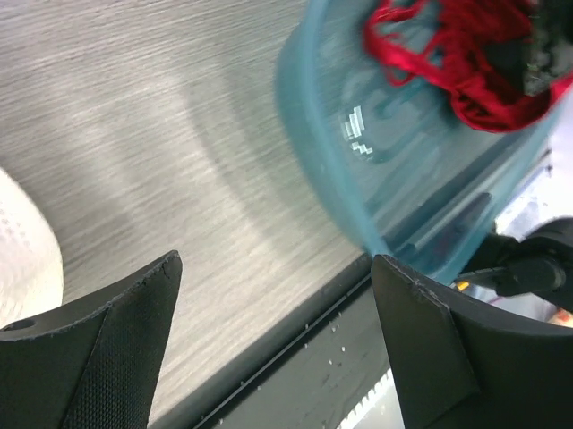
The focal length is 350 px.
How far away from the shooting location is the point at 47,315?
82mm

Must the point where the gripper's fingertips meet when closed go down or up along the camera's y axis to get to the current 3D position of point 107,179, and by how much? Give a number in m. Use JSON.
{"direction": "up", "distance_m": 0.040}

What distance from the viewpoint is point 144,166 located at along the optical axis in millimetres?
215

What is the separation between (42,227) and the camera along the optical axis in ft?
0.61

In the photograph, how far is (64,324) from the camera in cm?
7.4

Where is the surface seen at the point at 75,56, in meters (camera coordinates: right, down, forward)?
(-0.114, -0.086, 0.187)

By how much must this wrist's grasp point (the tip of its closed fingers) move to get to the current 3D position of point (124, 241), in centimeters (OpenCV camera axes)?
(-9.6, -0.3, 6.4)

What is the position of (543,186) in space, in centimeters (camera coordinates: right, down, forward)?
(42.1, -5.0, 57.2)

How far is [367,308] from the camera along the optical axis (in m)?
0.35

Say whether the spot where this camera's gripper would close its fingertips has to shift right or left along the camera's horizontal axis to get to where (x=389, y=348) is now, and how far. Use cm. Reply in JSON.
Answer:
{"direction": "right", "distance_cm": 4.0}

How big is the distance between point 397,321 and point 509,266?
285 millimetres

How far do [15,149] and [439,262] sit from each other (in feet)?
1.27

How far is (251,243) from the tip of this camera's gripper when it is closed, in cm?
12.0

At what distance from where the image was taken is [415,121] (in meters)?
0.36

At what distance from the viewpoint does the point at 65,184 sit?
192 mm

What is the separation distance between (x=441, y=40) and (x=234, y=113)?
0.24 metres

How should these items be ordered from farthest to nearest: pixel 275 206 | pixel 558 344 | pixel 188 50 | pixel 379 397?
pixel 379 397, pixel 275 206, pixel 188 50, pixel 558 344

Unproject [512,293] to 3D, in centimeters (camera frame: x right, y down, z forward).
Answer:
(22.1, 7.6, 34.2)

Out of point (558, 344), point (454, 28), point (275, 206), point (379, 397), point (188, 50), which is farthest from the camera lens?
point (379, 397)

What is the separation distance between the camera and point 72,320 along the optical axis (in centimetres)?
7.7

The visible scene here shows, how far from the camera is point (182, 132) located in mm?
226

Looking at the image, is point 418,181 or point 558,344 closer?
point 558,344

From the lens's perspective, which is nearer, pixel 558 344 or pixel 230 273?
pixel 558 344

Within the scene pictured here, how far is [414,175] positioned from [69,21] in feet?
1.05

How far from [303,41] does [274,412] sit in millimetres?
303

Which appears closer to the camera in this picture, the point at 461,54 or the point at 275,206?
the point at 275,206

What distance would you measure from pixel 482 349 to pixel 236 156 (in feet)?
0.68
